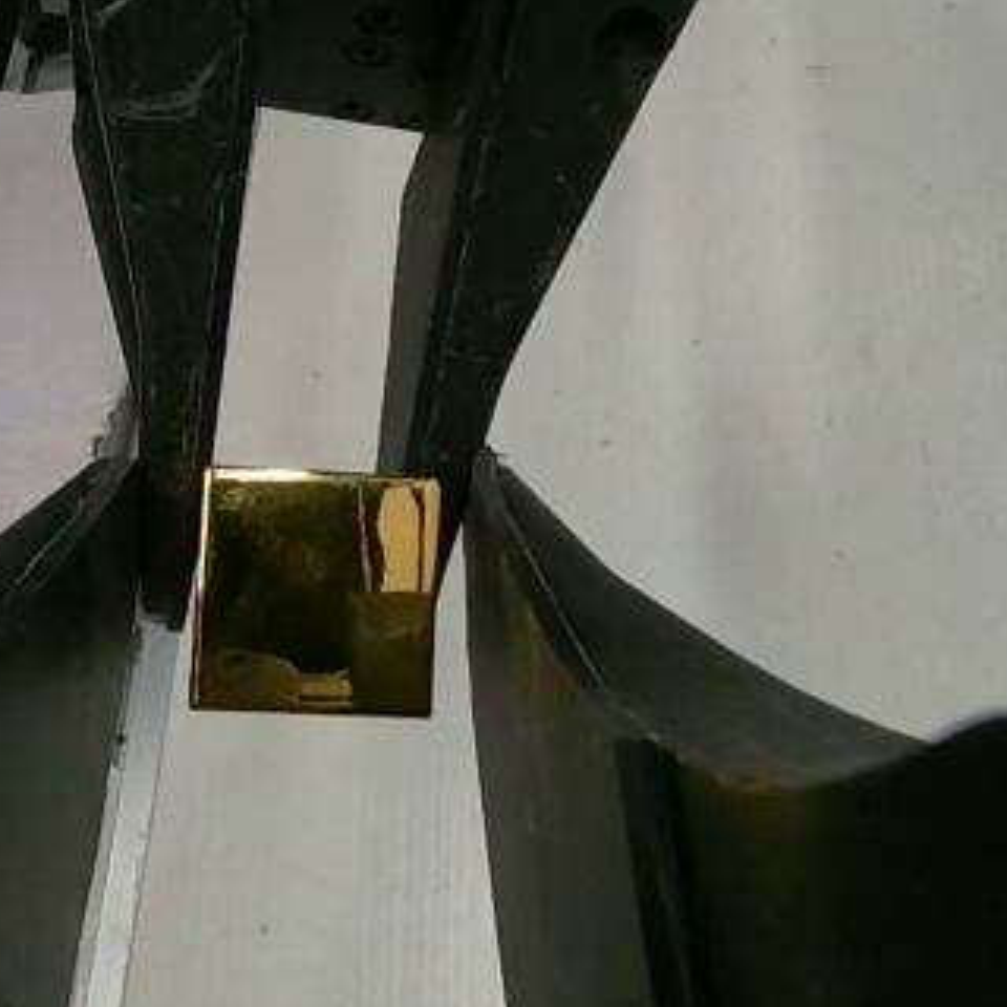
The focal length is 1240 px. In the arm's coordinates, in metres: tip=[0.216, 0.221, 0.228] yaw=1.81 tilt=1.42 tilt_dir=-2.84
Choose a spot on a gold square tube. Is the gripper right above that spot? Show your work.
Gold square tube: at (313, 590)
Going straight down, the gripper lands at: (301, 495)
Gap right in the image ~ 0.003 m
Gap up in the image ~ -0.014 m
Image right, in the arm's axes = (cos(yaw), sin(yaw)) = (cos(1.81), sin(1.81)) = (-0.237, 0.972)
Image up, in the arm's axes = (-sin(yaw), cos(yaw)) = (-0.972, -0.237)
Move = gap right * image right + gap up * image up = 0.003 * (-0.237, 0.972) + (-0.014) * (-0.972, -0.237) = (0.013, 0.006) m
New position = tip + move = (0.216, 0.221) + (0.013, 0.006) = (0.229, 0.227) m
Length of the move = sqrt(0.013**2 + 0.006**2) = 0.014 m
Lined up (within 0.02 m)? 0.014 < 0.02, so yes
